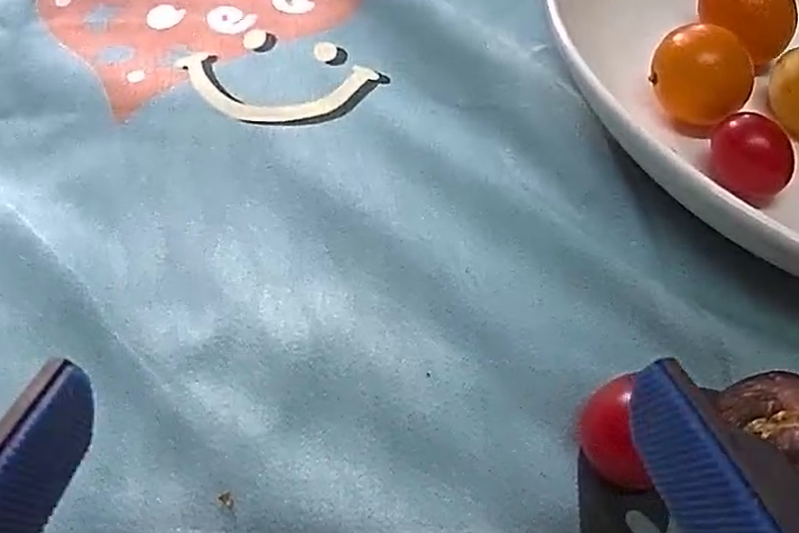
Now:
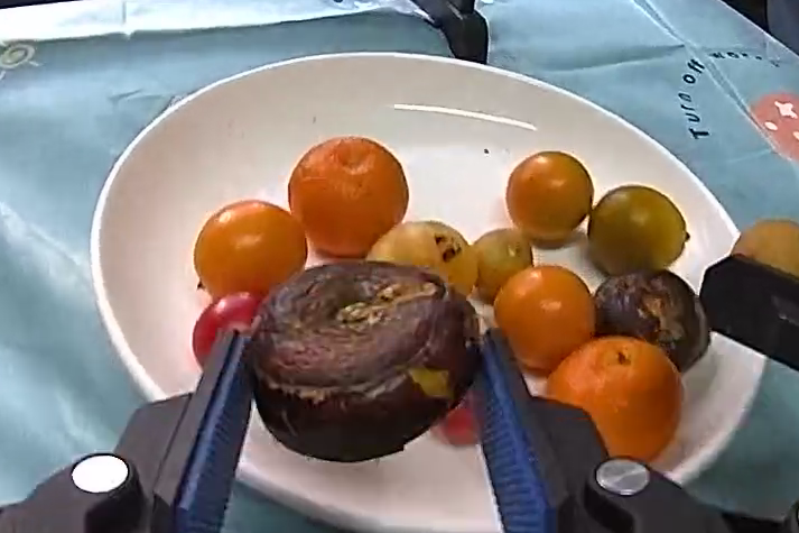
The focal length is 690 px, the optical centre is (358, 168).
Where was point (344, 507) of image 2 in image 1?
out of view
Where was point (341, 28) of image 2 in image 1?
out of view
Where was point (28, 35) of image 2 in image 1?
out of view
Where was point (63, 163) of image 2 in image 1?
out of view
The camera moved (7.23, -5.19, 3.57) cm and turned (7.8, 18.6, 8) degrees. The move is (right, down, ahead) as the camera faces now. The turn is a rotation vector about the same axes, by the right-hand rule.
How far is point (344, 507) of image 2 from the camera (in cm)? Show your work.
Same point in image 1: out of view, so can't triangulate
Depth by eye: about 15.3 cm
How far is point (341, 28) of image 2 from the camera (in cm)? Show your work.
Same point in image 1: out of view, so can't triangulate
Depth by eye: about 44.0 cm
